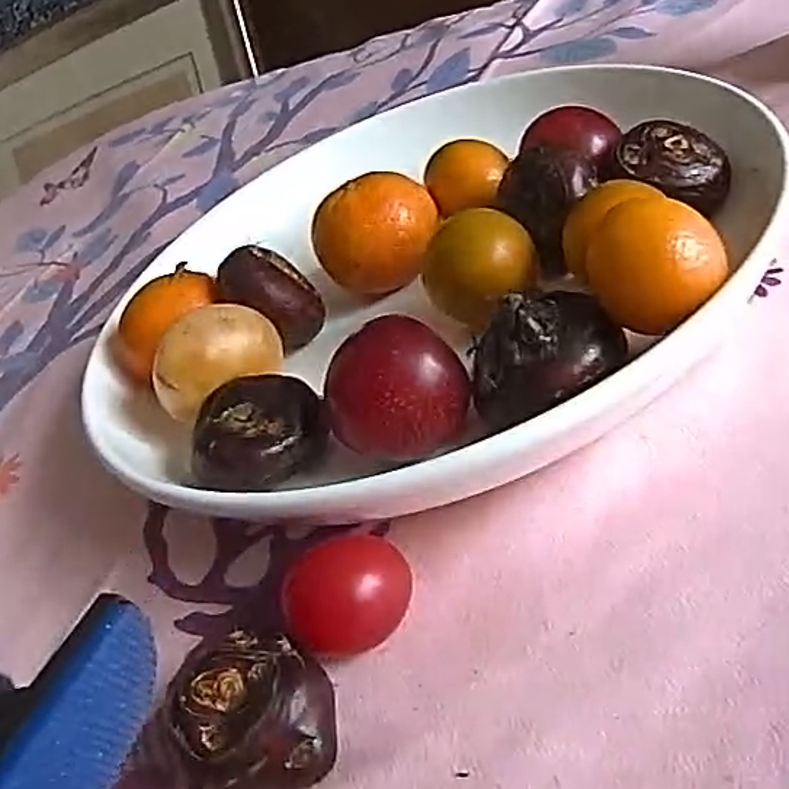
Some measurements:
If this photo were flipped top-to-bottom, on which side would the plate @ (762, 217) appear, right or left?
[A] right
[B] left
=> [A]
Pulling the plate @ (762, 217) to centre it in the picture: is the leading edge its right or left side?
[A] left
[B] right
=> [A]
